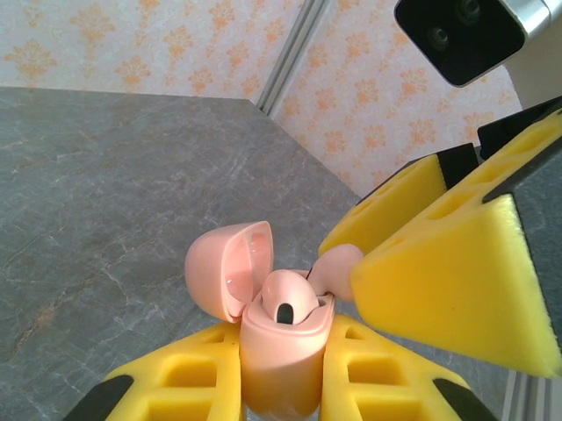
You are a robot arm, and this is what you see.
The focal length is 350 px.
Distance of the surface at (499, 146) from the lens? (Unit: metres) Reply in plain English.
The surface at (499, 146) lies at roughly 0.127 m from the camera.
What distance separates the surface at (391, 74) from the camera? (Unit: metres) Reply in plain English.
In camera coordinates, the surface at (391, 74) has a depth of 0.663 m.
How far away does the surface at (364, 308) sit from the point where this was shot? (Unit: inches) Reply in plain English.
Measured from the camera, the surface at (364, 308) is 3.3 in away.
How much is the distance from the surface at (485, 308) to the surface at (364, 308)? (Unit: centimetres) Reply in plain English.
Measured point to point, the surface at (485, 308) and the surface at (364, 308) are 2.7 cm apart.
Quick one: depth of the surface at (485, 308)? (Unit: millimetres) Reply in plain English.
From where the picture was taken, the surface at (485, 308) is about 66 mm away.
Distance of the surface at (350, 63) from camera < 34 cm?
no
